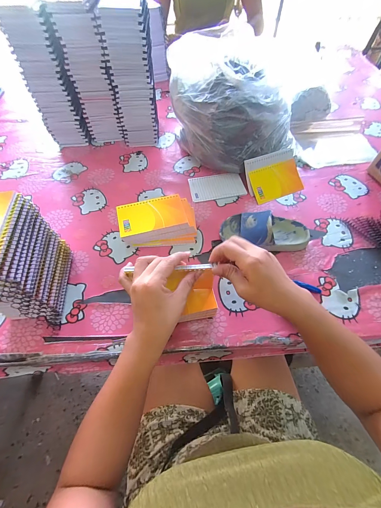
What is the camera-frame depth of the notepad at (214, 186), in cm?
57.9
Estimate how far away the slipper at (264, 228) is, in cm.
47.1
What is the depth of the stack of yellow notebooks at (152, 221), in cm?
48.6
